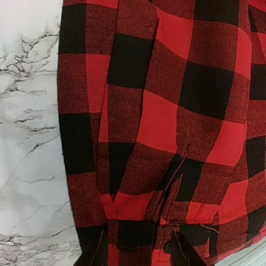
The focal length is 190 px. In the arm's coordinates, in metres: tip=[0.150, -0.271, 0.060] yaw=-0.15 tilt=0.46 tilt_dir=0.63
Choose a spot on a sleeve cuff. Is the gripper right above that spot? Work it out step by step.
Sleeve cuff: pixel (146, 229)
Spot straight below the gripper: (121, 211)
Error right in the image: about 0.018 m
Error up in the image: about -0.018 m
Image right, in the arm's axes = (cos(yaw), sin(yaw)) = (cos(-0.15), sin(-0.15)) = (0.989, -0.149)
Image up, in the arm's axes = (-sin(yaw), cos(yaw)) = (0.149, 0.989)
Move = error right * image right + error up * image up = 0.018 * (0.989, -0.149) + (-0.018) * (0.149, 0.989) = (0.015, -0.020) m
Goal = tip + move = (0.150, -0.271) + (0.015, -0.020) = (0.165, -0.291) m
Distance to move = sqrt(0.015^2 + (-0.020)^2) = 0.025 m
Lined up (within 0.02 m)? 0.025 >= 0.02, so no
